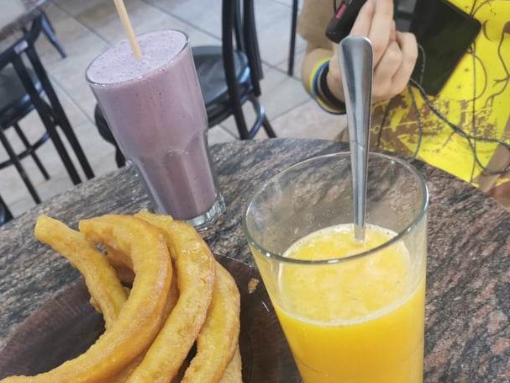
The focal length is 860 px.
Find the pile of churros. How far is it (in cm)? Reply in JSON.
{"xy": [134, 353], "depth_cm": 50.1}
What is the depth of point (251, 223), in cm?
44.7
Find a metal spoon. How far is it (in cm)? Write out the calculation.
Location: (357, 116)
Opposite edges: (355, 35), (360, 241)
Apparent size = sqrt((360 - 355)^2 + (241 - 35)^2) = 206 px
Real size ≈ 10.0 cm
Distance = focal length * real size / apparent size = 860 * 10.0 / 206 = 41.7 cm
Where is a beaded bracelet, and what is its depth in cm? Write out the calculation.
Location: (325, 91)
Opposite edges: (315, 66), (334, 114)
Apparent size = sqrt((334 - 315)^2 + (114 - 66)^2) = 52 px
Real size ≈ 4.6 cm
Distance = focal length * real size / apparent size = 860 * 4.6 / 52 = 76.1 cm
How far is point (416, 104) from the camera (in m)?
0.742
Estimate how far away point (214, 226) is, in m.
0.689
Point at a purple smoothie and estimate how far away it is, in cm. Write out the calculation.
Location: (160, 119)
Opposite edges: (126, 42), (195, 217)
Apparent size = sqrt((195 - 126)^2 + (217 - 42)^2) = 188 px
Real size ≈ 14.1 cm
Distance = focal length * real size / apparent size = 860 * 14.1 / 188 = 64.5 cm
